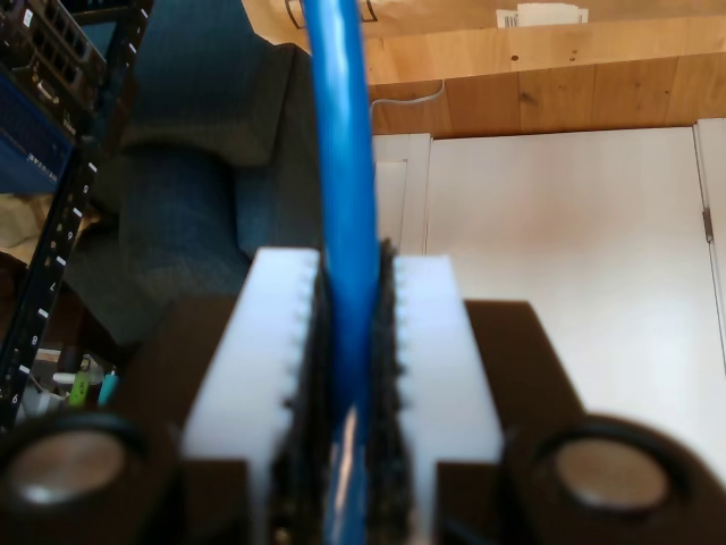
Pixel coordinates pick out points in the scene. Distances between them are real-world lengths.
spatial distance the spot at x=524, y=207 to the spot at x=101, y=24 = 152cm
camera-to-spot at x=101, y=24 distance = 69cm
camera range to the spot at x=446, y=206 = 207cm
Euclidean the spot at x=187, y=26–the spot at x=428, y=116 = 97cm
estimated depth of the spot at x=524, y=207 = 203cm
